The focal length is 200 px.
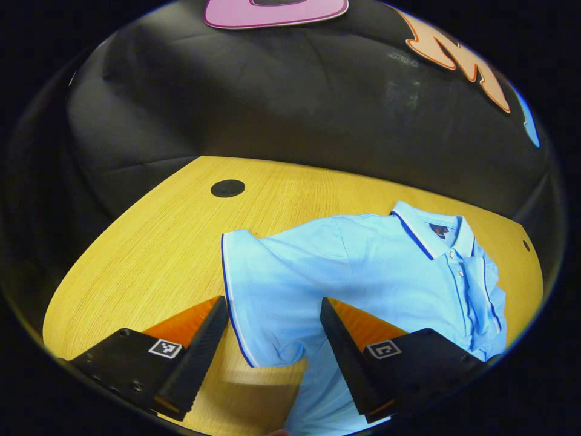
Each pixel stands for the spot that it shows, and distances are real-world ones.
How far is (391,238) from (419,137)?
229 millimetres

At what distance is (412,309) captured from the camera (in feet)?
0.492

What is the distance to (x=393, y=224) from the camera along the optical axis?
0.257m

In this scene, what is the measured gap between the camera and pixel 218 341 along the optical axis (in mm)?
102

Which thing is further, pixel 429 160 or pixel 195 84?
pixel 429 160

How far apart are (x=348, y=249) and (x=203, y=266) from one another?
6.36 inches

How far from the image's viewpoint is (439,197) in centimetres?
34.7

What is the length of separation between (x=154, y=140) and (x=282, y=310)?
17.92 inches

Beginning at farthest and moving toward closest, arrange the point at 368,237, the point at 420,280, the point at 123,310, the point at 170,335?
the point at 368,237, the point at 420,280, the point at 123,310, the point at 170,335

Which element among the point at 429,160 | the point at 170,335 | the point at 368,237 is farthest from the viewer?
the point at 429,160

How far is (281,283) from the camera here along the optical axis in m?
0.165

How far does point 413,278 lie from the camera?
0.182m

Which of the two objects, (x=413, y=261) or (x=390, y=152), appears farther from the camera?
(x=390, y=152)

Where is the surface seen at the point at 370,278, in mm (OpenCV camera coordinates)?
(85, 71, 182)

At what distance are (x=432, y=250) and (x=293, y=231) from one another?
197 mm

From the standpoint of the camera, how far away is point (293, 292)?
0.161 meters

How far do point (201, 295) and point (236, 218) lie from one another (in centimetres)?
12.2

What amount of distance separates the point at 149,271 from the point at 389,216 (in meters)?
0.325

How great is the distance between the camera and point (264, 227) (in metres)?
0.234

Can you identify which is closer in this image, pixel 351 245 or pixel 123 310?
pixel 123 310

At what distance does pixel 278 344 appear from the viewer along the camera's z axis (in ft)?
0.386

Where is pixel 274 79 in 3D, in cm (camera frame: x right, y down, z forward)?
(-2.0, -26.2, 24.3)

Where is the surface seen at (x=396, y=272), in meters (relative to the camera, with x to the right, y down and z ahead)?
(0.123, 0.069, 0.190)
